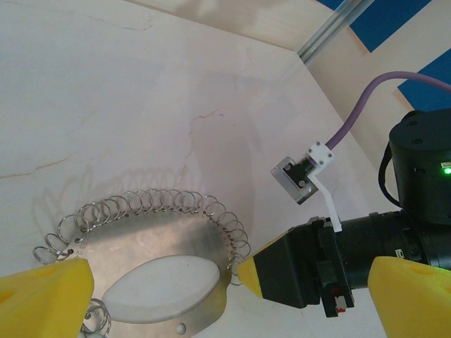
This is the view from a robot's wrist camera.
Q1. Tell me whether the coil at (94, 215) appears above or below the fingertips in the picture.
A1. above

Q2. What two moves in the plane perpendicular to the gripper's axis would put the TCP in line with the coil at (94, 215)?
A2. left: 0.117 m, down: 0.069 m

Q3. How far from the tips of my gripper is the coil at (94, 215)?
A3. 0.187 m

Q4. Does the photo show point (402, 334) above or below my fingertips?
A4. below

